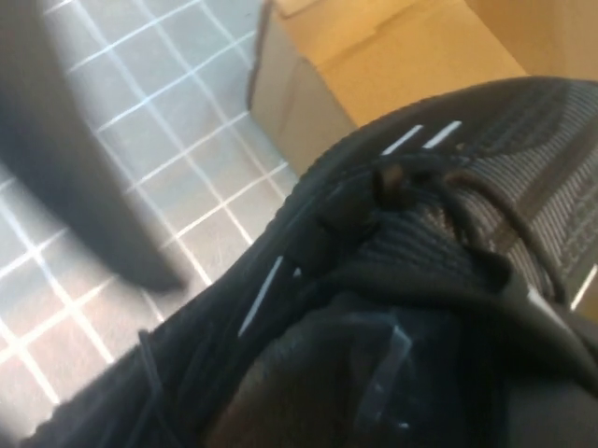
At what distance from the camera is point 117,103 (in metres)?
0.403

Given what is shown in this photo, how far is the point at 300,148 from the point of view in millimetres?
375

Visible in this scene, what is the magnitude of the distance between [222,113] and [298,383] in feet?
1.068

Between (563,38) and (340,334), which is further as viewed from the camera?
(563,38)

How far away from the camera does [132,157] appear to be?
1.295 ft

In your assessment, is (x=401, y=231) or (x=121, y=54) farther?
(x=121, y=54)

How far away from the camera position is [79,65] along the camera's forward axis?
0.405 m

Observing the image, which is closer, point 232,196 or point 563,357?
point 563,357

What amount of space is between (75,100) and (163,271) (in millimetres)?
138

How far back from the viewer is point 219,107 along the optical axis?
41.2cm

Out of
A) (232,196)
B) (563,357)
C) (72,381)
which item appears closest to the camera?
(563,357)

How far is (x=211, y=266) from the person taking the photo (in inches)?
15.14

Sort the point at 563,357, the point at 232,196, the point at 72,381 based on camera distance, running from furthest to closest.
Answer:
the point at 232,196, the point at 72,381, the point at 563,357

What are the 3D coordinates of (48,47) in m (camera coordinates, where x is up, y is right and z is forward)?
(0.132, -0.173, 0.405)

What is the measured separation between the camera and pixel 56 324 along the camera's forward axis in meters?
0.362

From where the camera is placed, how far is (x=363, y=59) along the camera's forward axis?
0.435 metres

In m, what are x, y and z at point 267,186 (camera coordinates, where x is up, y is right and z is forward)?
(0.032, -0.017, 0.404)

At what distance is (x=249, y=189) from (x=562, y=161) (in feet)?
0.897

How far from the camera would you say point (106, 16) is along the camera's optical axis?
41.7cm

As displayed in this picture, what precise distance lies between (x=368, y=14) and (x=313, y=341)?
0.336 meters

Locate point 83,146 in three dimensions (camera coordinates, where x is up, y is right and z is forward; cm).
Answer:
(5.9, -14.4, 39.2)

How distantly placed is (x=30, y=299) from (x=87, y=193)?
0.078 metres

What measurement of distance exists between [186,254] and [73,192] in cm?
8.7
